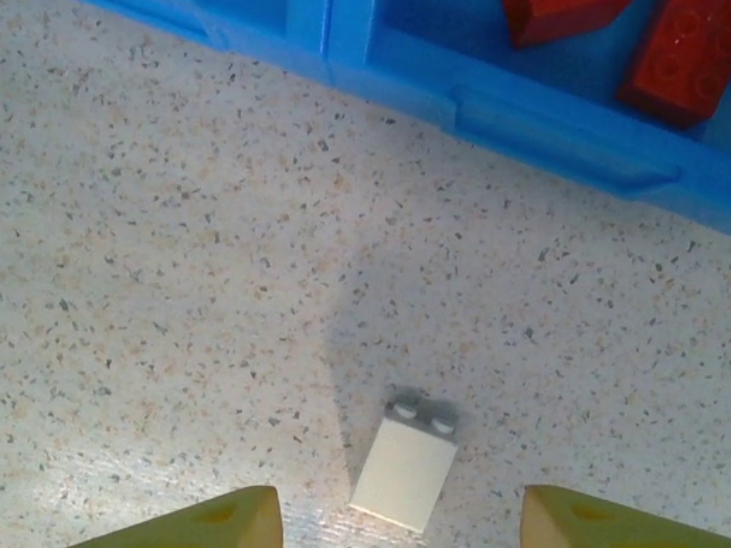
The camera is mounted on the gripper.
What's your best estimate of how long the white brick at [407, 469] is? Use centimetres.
approximately 5.0 cm
